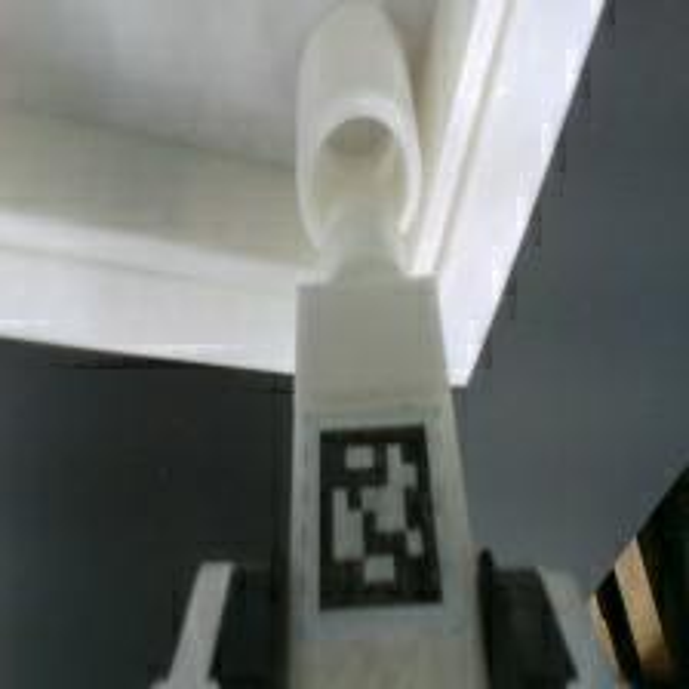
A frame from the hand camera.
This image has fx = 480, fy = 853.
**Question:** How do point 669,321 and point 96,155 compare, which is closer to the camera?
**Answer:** point 96,155

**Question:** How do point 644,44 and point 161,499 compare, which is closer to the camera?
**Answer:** point 644,44

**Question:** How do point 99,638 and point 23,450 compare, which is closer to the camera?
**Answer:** point 23,450

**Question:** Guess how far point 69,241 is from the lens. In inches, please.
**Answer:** 5.2 inches

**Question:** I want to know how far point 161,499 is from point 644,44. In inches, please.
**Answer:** 8.8 inches

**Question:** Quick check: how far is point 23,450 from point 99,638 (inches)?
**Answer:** 4.5 inches

